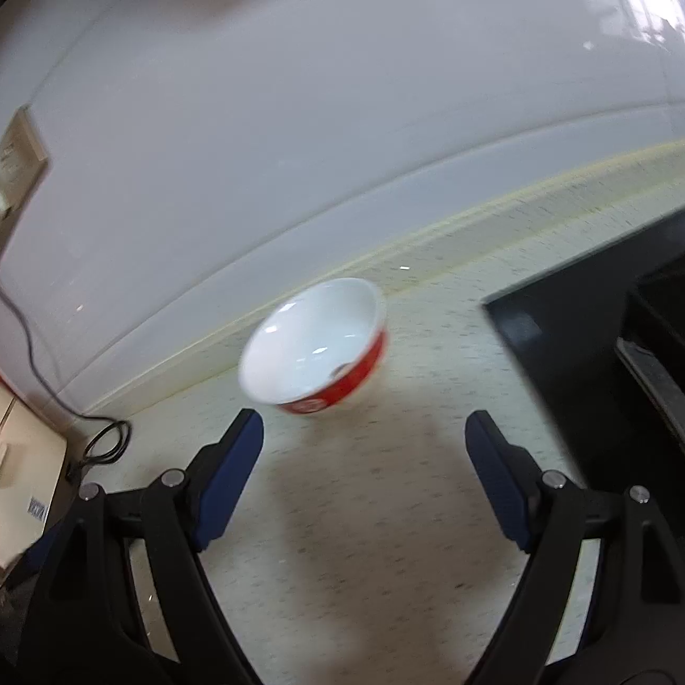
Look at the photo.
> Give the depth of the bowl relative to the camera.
Approx. 0.256 meters
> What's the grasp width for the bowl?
Approx. 0.113 meters
